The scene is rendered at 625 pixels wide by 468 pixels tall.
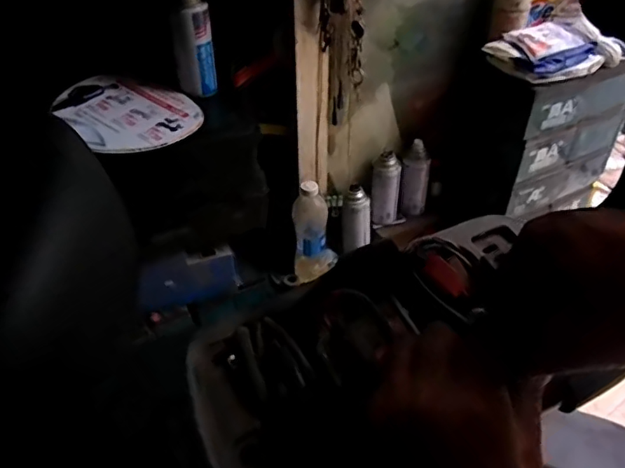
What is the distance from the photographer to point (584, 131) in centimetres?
110.3

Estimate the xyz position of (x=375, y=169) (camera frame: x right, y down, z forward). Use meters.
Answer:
(0.126, -0.130, 1.089)

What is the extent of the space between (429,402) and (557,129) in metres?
0.894

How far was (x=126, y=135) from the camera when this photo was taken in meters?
0.790

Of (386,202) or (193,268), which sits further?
(386,202)

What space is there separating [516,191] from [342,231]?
0.355 metres

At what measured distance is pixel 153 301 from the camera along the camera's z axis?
973 millimetres

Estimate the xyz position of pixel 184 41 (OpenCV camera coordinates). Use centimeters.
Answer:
(-19.9, -30.0, 84.4)

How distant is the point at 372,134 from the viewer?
1.059 meters

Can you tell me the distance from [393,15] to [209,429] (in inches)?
39.45

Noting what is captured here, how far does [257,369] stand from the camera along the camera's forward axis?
1.199 ft

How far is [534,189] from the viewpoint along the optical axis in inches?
43.27

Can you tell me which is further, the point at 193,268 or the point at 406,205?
the point at 406,205

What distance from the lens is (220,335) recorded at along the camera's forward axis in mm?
394

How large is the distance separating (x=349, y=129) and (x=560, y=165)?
44.3 centimetres

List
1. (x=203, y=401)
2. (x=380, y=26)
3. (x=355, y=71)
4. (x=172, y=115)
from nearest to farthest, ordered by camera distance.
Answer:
(x=203, y=401), (x=172, y=115), (x=355, y=71), (x=380, y=26)

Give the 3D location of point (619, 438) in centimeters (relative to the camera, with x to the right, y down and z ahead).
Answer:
(50.5, 33.6, 89.1)

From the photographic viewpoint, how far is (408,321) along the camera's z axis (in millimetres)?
415

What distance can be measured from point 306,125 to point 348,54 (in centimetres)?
14.1

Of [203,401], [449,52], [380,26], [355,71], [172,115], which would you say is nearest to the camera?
[203,401]

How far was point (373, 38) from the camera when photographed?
3.866ft

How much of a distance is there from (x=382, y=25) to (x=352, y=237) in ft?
1.492

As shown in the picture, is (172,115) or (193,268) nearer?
(172,115)
